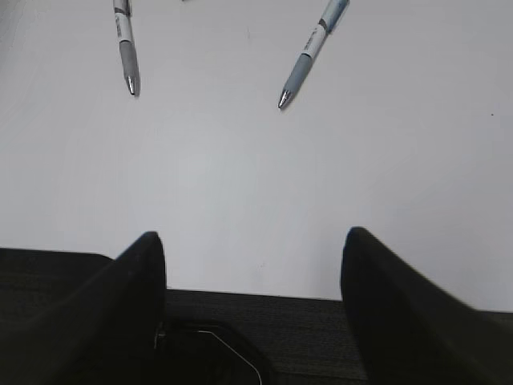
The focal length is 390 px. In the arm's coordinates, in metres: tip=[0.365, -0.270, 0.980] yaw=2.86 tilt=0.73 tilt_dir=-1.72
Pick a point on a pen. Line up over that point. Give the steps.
Pen: pixel (301, 71)
Going straight down, the gripper lands at: (278, 283)
Offset right in the image: about 0.025 m
Offset up in the image: about 0.179 m
Image right, in the arm's axes = (cos(yaw), sin(yaw)) = (cos(2.86), sin(2.86)) = (-0.961, 0.278)
Image up, in the arm's axes = (-sin(yaw), cos(yaw)) = (-0.278, -0.961)
Move = offset right * image right + offset up * image up = 0.025 * (-0.961, 0.278) + 0.179 * (-0.278, -0.961) = (-0.074, -0.165) m
New position = tip + move = (0.365, -0.270) + (-0.074, -0.165) = (0.291, -0.435) m
Distance to move = sqrt((-0.074)^2 + (-0.165)^2) = 0.181 m
Lined up already (within 0.02 m)? 0.181 >= 0.02, so no
